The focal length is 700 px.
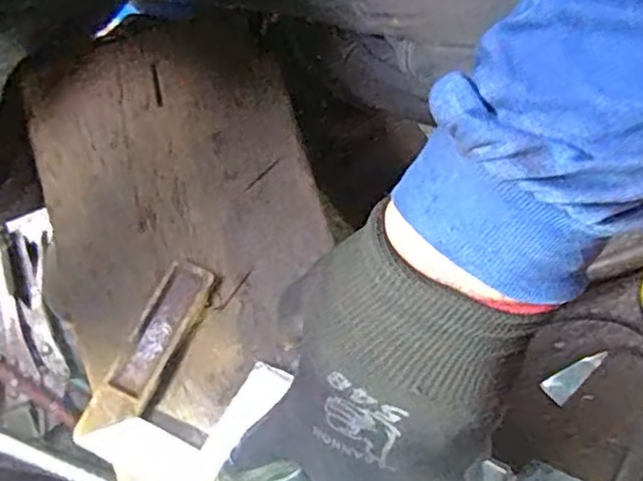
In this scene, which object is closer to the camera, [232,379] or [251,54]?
[232,379]

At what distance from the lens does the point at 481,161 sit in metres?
0.218

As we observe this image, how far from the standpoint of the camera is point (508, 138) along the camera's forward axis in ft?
0.686

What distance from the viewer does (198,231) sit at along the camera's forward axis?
41.8 centimetres

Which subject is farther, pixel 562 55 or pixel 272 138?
pixel 272 138

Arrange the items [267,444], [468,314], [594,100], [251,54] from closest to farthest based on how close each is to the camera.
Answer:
[594,100], [468,314], [267,444], [251,54]

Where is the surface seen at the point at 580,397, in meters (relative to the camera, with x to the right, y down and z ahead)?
(0.246, 0.149, 0.644)

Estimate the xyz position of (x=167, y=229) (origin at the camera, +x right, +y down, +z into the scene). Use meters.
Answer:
(-0.091, -0.007, 0.421)

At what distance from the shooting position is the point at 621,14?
0.638ft

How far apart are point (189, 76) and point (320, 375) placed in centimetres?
23.7

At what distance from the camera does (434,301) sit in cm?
23.9

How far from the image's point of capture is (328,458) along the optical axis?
30.2cm

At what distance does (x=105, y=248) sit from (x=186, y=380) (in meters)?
0.095

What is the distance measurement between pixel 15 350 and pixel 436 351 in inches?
22.56

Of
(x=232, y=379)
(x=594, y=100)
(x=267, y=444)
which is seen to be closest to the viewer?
(x=594, y=100)

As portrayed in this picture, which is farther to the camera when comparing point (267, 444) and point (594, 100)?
point (267, 444)

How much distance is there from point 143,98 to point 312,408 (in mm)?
244

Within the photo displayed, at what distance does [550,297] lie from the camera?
0.236 m

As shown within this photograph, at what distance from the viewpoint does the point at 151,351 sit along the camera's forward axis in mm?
394

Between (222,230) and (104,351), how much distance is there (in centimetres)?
9.6

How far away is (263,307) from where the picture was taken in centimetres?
40.0

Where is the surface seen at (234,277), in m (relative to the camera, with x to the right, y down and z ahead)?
(-0.050, 0.022, 0.407)

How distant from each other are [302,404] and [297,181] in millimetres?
160
